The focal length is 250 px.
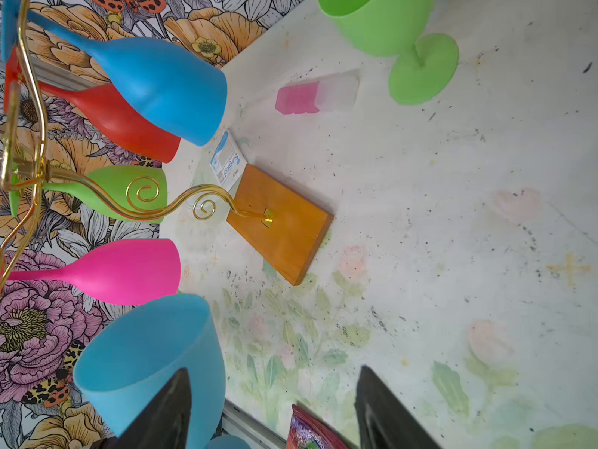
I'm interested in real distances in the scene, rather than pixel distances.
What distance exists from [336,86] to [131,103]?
0.275 meters

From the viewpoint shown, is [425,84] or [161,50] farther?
[425,84]

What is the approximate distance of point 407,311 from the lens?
31.6 cm

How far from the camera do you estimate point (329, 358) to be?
14.73 inches

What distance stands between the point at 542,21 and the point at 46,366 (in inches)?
40.34

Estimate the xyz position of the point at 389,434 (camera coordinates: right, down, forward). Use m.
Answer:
(0.024, 0.052, 0.067)

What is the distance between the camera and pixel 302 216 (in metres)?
0.397

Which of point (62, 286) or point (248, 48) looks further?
point (62, 286)

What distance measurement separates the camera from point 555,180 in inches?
9.94

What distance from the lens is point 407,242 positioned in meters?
0.322

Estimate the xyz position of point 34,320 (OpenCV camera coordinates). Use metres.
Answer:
(-0.643, 0.217, 0.537)

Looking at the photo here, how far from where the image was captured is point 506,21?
282 mm

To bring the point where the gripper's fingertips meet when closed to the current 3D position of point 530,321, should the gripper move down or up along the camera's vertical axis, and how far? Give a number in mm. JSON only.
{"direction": "down", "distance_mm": 30}

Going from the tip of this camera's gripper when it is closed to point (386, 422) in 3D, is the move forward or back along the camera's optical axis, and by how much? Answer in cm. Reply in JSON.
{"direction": "back", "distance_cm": 2.3}

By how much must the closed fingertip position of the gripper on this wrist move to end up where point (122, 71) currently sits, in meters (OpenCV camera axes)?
(-0.150, -0.182, 0.123)

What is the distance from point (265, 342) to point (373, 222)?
0.920 ft

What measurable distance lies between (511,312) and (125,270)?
0.408m

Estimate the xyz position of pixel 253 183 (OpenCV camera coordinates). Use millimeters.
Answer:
(-88, -71, 472)

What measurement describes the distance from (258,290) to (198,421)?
0.323 m

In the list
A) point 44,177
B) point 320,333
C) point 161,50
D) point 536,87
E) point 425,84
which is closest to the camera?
point 44,177

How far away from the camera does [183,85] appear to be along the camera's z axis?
0.239 metres

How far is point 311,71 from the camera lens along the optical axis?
430 mm

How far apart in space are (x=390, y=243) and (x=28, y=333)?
815 mm

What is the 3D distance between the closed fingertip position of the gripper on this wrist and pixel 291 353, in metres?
0.357

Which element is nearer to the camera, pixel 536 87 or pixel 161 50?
pixel 161 50

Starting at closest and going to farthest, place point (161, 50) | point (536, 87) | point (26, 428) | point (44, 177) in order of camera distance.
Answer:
point (44, 177), point (161, 50), point (536, 87), point (26, 428)

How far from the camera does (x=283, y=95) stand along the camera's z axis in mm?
443
